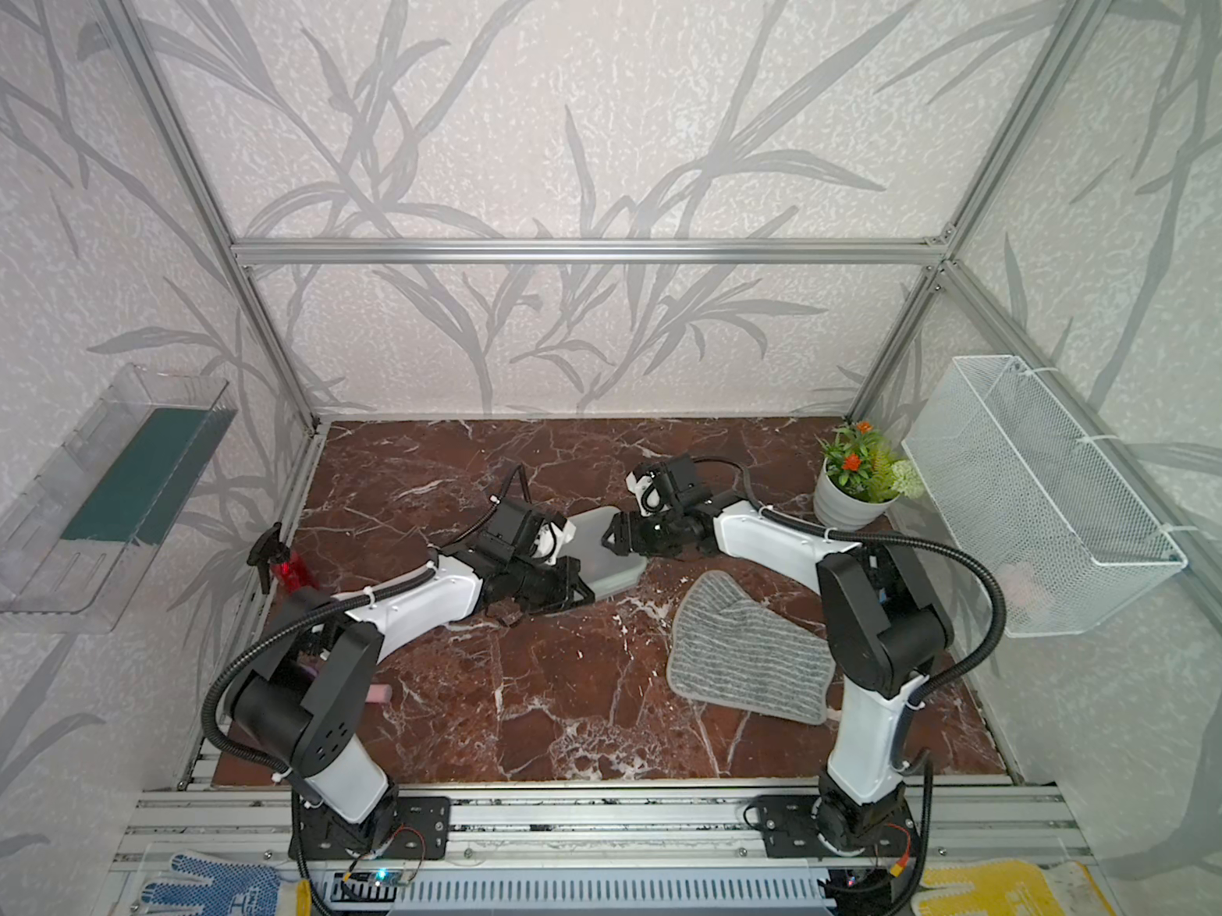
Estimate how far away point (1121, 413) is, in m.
0.69
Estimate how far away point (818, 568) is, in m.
0.54
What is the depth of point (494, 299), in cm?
105.4
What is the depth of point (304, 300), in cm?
104.8
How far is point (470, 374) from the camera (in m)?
1.19
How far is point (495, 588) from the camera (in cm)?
67.0
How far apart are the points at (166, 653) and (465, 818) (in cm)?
49.4
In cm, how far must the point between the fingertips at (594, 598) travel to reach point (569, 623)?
10.1
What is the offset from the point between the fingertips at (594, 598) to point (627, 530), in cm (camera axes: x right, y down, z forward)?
5.1, -10.3, 0.3
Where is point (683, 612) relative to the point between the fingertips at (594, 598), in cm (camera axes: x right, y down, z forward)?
15.1, 4.1, 8.1
